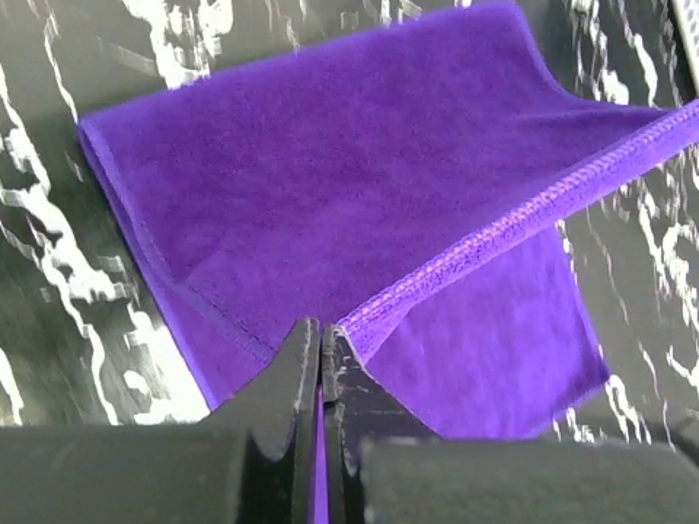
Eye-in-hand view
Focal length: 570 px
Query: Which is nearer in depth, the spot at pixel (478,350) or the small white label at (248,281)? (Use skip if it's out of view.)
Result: skip
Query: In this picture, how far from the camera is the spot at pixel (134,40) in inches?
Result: 11.9 inches
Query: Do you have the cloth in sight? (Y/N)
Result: Y
